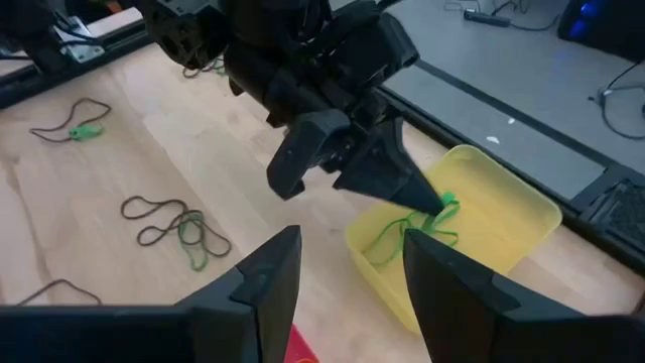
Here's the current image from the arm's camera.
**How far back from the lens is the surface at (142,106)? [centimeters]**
The camera is 55 centimeters from the surface at (142,106).

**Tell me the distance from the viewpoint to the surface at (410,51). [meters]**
Somewhere near 0.22 meters.

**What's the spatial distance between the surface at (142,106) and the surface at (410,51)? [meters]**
I'd say 0.50 meters.

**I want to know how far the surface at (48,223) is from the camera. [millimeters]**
The camera is 428 millimeters from the surface at (48,223).

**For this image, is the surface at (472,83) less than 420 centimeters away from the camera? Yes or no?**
Yes

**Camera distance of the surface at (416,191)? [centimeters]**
About 24 centimeters from the camera.

